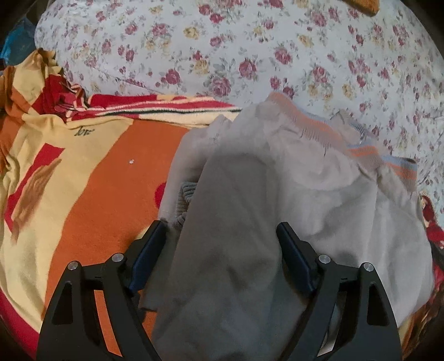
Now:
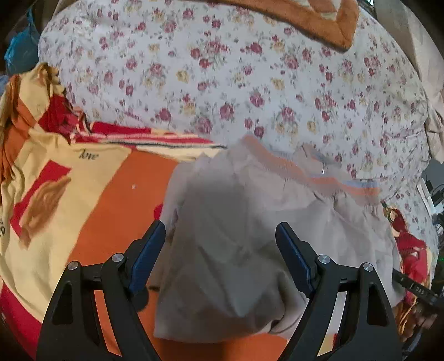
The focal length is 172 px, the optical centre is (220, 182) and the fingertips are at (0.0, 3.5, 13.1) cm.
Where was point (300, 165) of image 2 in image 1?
[339, 133]
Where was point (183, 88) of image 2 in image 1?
[192, 45]
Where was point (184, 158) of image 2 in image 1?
[196, 124]
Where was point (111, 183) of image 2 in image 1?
[105, 160]
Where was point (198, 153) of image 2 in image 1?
[213, 118]
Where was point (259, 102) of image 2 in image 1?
[286, 59]
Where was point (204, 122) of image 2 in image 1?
[220, 82]
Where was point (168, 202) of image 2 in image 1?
[172, 179]
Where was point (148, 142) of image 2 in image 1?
[154, 110]
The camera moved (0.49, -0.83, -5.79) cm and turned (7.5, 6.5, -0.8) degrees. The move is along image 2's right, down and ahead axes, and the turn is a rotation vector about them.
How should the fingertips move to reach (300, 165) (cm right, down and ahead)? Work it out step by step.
Match in image 1: (339, 133)
Lens distortion: too large to triangulate
Estimated depth ≈ 27.6 cm
Right of the camera ≈ 14.1 cm
Down from the camera ≈ -3.0 cm
From the fingertips = (right, down, depth) − fingertips = (14.1, -3.0, 27.6) − (0.0, 3.5, 13.1) = (14.1, -6.5, 14.5) cm
Between the fingers? no
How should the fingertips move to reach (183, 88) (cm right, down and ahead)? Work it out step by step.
Match in image 1: (192, 45)
Lens distortion: too large to triangulate
Estimated depth ≈ 26.7 cm
Right of the camera ≈ -6.6 cm
Down from the camera ≈ -16.7 cm
From the fingertips = (right, down, depth) − fingertips = (-6.6, -16.7, 26.7) − (0.0, 3.5, 13.1) = (-6.6, -20.2, 13.6) cm
Between the fingers? no
